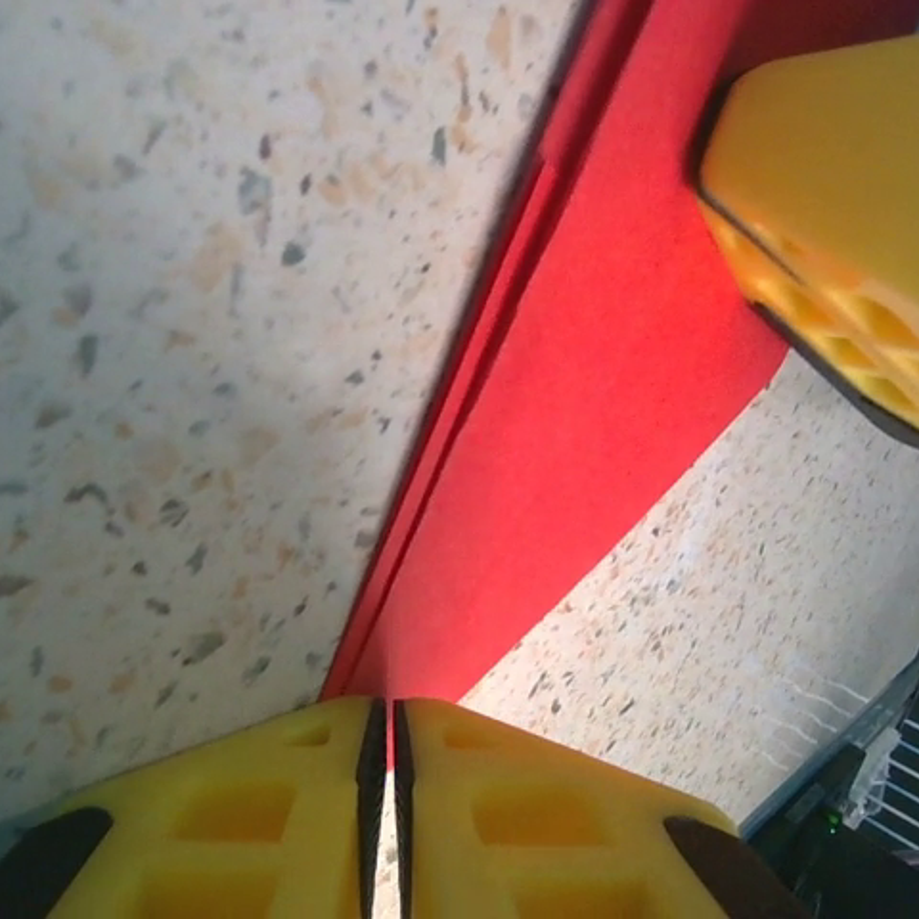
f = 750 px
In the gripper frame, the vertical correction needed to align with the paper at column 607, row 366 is 3.7 cm up.
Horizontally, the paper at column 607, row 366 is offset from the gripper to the right.
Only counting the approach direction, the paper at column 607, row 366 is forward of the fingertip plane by 3.0 cm.
